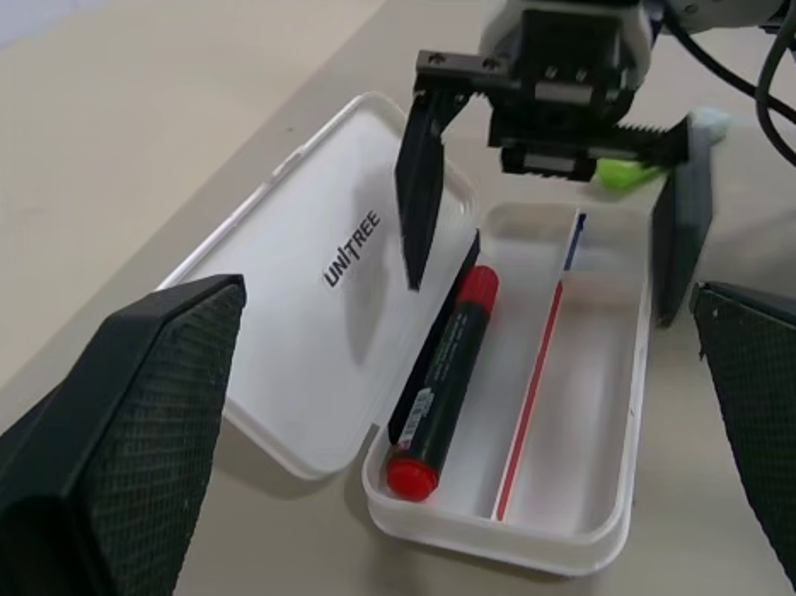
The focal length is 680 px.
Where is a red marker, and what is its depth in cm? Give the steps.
Position in the image: (442, 389)
Endpoints: (426, 376), (466, 389)
Span in the image = √((466 - 426)² + (389 - 376)²) = 42 px
Physical span ≈ 1.6 cm
Distance from the camera = focal length × physical span / span in the image = 680 × 1.6 / 42 = 25.9 cm
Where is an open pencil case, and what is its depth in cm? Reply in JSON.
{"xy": [583, 527], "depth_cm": 21.1}
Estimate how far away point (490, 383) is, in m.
0.258
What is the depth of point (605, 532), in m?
0.193
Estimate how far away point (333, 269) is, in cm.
24.9
